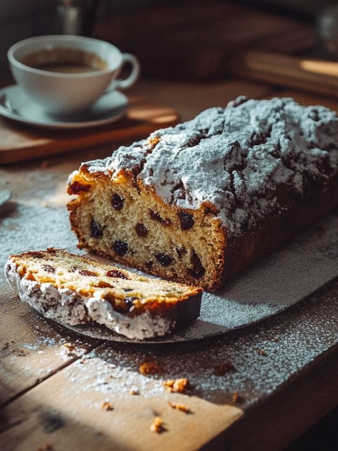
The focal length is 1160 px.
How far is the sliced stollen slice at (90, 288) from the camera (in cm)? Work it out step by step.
Edge pixels: (5, 265), (197, 318)
Real size ≈ 13.7 cm
Apparent size = √((197 - 5)² + (318 - 265)²) = 199 px
Distance = focal length × real size / apparent size = 1160 × 13.7 / 199 = 79.9 cm
